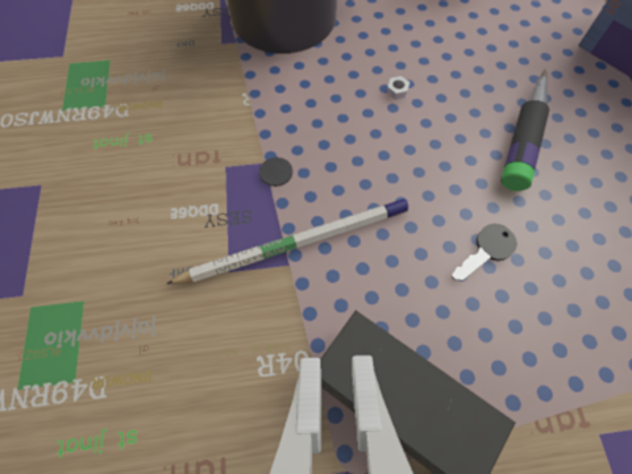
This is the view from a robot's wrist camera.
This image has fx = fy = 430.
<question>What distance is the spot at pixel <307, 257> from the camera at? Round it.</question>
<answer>0.24 m.</answer>
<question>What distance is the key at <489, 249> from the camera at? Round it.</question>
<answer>0.24 m.</answer>
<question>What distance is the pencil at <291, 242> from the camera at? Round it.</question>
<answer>0.24 m.</answer>
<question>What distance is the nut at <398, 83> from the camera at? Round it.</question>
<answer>0.29 m.</answer>
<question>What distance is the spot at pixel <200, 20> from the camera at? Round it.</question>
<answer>0.32 m.</answer>
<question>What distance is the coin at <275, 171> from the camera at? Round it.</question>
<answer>0.27 m.</answer>
